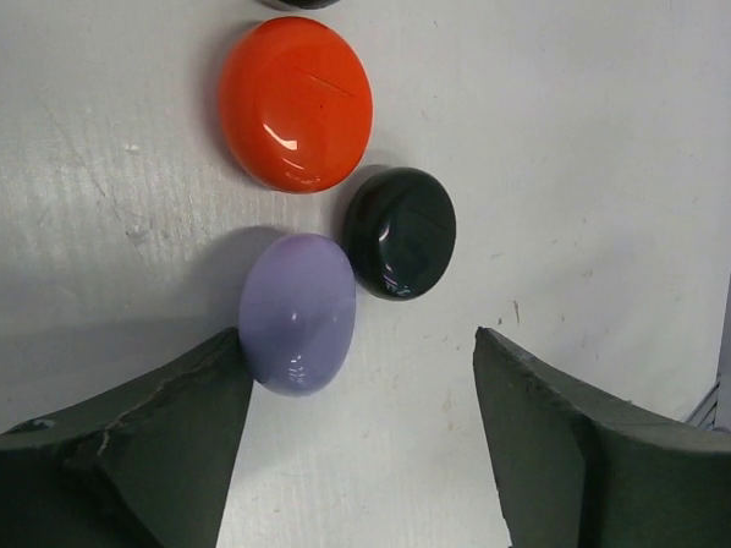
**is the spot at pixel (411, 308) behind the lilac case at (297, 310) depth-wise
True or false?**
true

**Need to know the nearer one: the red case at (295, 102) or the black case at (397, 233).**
red case

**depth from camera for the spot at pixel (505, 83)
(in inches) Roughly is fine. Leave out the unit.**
9

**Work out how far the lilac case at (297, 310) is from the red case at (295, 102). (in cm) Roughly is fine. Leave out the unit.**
6

